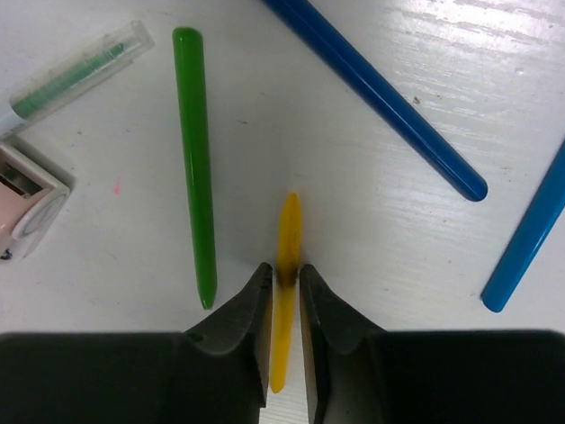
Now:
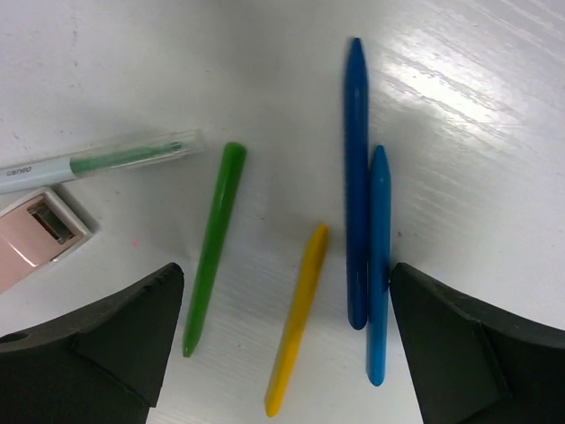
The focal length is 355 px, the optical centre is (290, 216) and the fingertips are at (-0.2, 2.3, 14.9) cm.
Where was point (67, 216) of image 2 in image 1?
[33, 172]
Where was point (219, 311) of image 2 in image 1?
[228, 254]
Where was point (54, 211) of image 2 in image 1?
[18, 168]
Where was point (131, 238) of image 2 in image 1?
[112, 184]
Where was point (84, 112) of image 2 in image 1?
[11, 39]
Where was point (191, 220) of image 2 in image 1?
[166, 143]
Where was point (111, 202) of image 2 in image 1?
[76, 146]
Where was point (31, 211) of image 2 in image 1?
out of view
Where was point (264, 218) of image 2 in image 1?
[246, 121]
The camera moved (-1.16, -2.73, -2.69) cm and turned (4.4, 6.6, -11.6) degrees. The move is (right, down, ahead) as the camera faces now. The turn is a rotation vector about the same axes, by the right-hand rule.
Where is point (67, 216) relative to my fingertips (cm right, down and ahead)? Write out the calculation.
In image 1: (33, 172)
Lens distortion: small
Corrected for the turn = (33, 172) rotated by (-4.4, -6.6, 11.6) degrees = (-18, 137)
Disparity in x = -18 - 67 = -85 px
Pixels from centre = -18 - 290 = -308 px
Depth = (focal length · move right - pixels from centre · move ahead) / disparity = (355 · (-1.16) - (-308) · (-2.69)) / (-85) = (-411.8 - 828.52) / (-85) = -1240.32 / (-85) = 14.6 cm
Right of the camera = (x - centre x) · depth / focal length = (67 - 290) · 14.6 / 355 = -9.2 cm
Down from the camera = (y - centre y) · depth / focal length = (216 - 216) · 14.6 / 355 = 0.0 cm
From the fingertips = (right, down, depth) - fingertips = (-9.2, 0.0, 14.6) - (-0.2, 2.3, 14.9) = (-9.0, -2.3, -0.3) cm
If I closed now, would that point be between the fingertips? no
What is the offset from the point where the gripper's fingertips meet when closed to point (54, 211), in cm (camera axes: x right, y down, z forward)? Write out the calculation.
In image 1: (18, 168)
Lens distortion: small
Corrected for the turn = (18, 168) rotated by (-4.4, -6.6, 11.6) degrees = (-34, 129)
Disparity in x = -34 - 54 = -88 px
Pixels from centre = -34 - 290 = -324 px
Depth = (focal length · move right - pixels from centre · move ahead) / disparity = (355 · (-1.16) - (-324) · (-2.69)) / (-88) = (-411.8 - 871.56) / (-88) = -1283.36 / (-88) = 14.6 cm
Right of the camera ≈ -9.9 cm
Down from the camera ≈ -0.2 cm
From the fingertips = (right, down, depth) - fingertips = (-9.9, -0.2, 14.6) - (-0.2, 2.3, 14.9) = (-9.7, -2.5, -0.3) cm
If I closed now, would that point be between the fingertips? no
